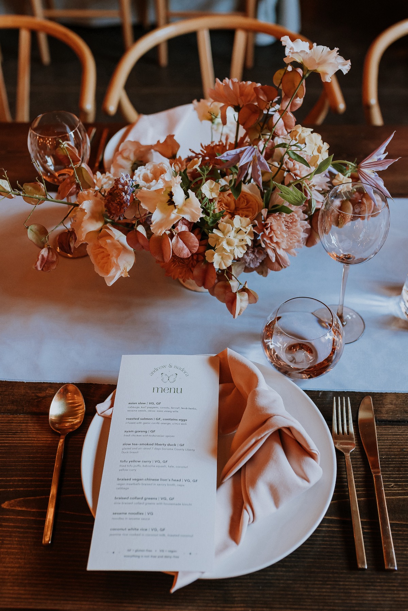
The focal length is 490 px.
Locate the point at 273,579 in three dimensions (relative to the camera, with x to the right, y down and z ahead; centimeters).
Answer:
(8, 32, 57)

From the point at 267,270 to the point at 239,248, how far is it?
10 centimetres

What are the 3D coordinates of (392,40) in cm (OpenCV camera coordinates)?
(53, -75, 139)

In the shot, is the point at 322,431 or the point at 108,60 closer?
the point at 322,431

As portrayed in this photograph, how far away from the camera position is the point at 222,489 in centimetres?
60

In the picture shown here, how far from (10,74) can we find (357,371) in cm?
307

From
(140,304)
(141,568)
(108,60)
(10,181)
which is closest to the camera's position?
(141,568)

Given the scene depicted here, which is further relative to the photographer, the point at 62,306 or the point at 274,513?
the point at 62,306

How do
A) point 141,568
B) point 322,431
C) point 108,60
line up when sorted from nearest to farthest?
point 141,568
point 322,431
point 108,60

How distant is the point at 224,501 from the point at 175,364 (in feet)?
0.66

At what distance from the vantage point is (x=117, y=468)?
0.61m

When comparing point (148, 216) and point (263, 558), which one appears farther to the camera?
point (148, 216)

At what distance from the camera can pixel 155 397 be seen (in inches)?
26.5

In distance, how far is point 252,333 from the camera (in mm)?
819

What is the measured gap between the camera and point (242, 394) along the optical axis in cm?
68

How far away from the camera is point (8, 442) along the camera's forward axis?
70 centimetres

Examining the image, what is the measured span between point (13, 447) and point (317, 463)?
418 millimetres

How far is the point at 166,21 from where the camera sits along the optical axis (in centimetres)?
291

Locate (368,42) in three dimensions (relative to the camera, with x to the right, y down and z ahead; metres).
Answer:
(1.05, -1.68, 3.12)

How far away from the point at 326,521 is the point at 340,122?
2438 mm

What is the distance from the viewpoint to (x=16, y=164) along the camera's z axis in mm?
1135

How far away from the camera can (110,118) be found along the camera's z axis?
258cm

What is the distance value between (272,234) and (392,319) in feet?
0.95
